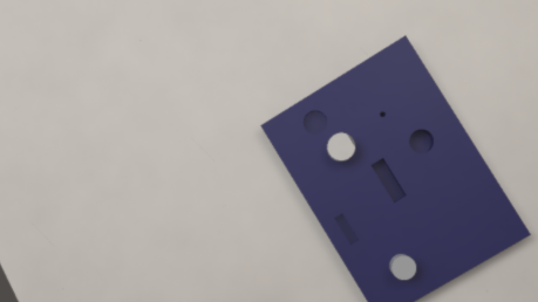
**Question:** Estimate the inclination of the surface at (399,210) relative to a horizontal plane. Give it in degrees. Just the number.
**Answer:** 0

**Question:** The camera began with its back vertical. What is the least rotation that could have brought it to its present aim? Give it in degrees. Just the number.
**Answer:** 82

